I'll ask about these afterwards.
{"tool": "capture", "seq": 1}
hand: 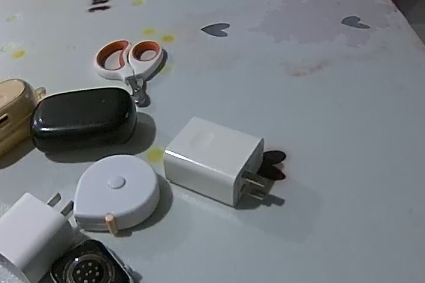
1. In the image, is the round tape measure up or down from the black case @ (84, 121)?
Down
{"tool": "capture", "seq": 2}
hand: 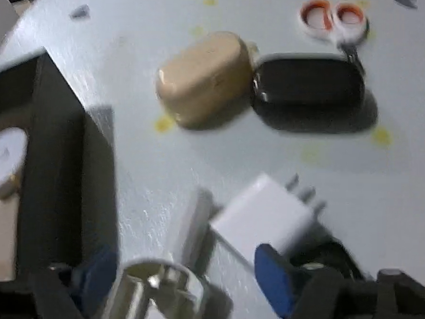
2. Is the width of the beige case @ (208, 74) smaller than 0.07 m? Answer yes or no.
Yes
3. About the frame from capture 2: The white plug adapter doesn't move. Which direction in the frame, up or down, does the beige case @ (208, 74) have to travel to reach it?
Down
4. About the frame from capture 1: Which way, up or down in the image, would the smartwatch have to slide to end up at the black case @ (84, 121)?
Up
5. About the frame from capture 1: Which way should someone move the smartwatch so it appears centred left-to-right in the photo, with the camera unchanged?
Right
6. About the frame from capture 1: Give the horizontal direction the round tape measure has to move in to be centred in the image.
Right
